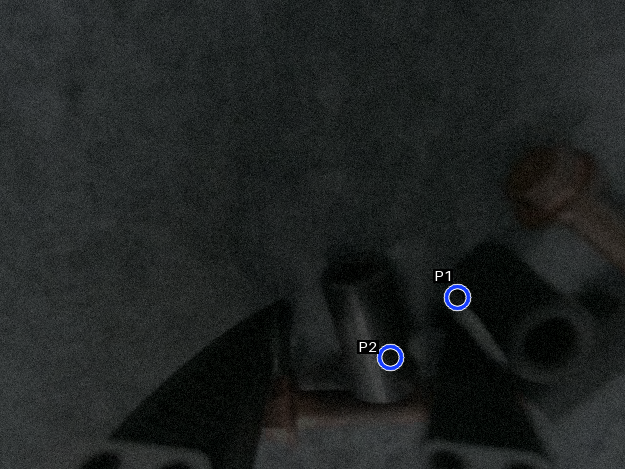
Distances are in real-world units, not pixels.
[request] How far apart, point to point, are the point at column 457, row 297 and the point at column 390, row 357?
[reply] 2.2 centimetres
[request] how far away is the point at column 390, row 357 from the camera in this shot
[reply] 10.4 centimetres
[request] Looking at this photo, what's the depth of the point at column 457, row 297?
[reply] 10.8 centimetres
